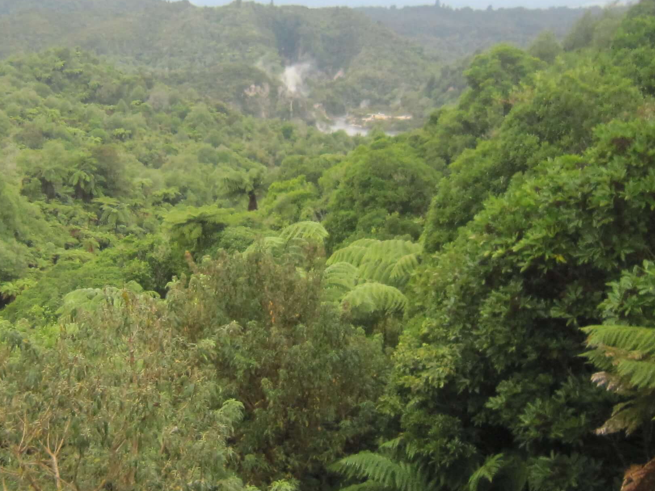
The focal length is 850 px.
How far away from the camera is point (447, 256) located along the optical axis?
7.74 meters

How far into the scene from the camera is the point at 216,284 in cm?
818

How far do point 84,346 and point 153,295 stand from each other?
1.87m

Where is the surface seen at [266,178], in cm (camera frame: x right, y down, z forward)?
(-261, -273, 3450)

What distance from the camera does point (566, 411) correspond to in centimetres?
635

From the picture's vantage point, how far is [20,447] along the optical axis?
4.12m

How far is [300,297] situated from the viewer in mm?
8078

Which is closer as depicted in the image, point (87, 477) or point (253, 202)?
point (87, 477)

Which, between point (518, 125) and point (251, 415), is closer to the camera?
point (251, 415)

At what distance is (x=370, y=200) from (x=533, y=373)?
1511 cm

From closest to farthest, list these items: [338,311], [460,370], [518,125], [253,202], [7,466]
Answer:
1. [7,466]
2. [460,370]
3. [338,311]
4. [518,125]
5. [253,202]

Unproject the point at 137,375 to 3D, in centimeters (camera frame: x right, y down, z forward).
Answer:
(-108, 74, 469)

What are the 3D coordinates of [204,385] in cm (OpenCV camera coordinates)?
(-74, 83, 495)

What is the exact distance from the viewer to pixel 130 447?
4.25 m

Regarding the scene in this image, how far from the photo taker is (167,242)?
62.6ft

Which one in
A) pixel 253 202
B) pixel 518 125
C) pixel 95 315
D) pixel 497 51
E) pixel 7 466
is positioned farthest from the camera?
pixel 497 51

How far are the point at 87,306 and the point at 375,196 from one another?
51.6ft

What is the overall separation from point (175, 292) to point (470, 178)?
5927 mm

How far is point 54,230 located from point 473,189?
4203 cm

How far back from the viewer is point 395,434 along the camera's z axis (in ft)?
25.0

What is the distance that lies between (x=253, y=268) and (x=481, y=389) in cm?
245

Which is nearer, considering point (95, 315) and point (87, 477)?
point (87, 477)

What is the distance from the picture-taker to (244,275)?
8.17m
